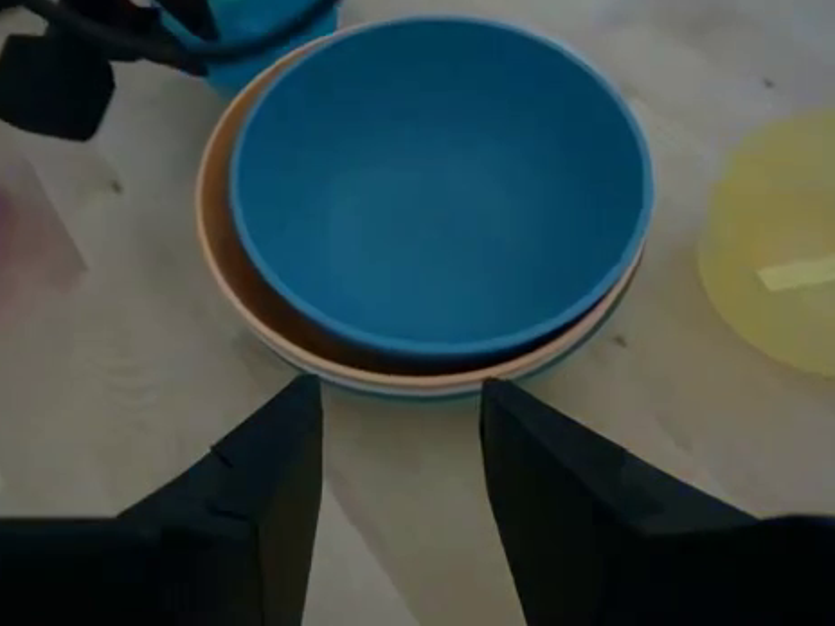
<question>Estimate the straight-line distance from the gripper tips to the yellow bowl seen at 803,258. No need to be exact.</question>
<answer>approx 262mm</answer>
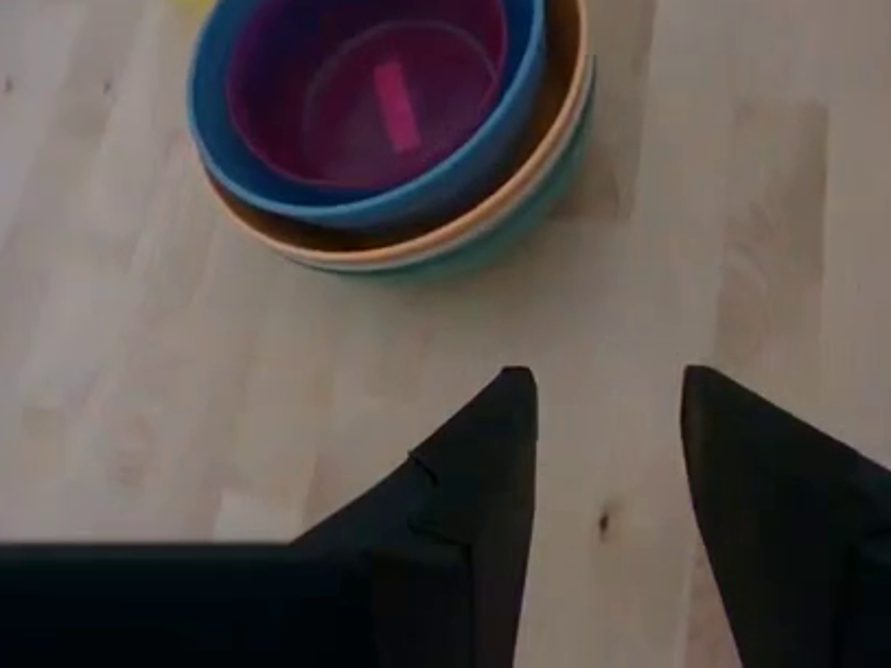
<question>Estimate the straight-line distance from the gripper tips to the yellow bowl seen at 336,250. No need to be exact.</question>
<answer>approx 181mm</answer>
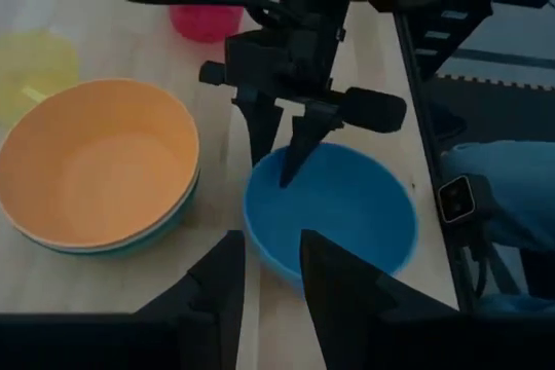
<question>Estimate the straight-line distance from the gripper tips to the orange bowl seen at 96,168. No need to be exact.</question>
<answer>approx 280mm</answer>
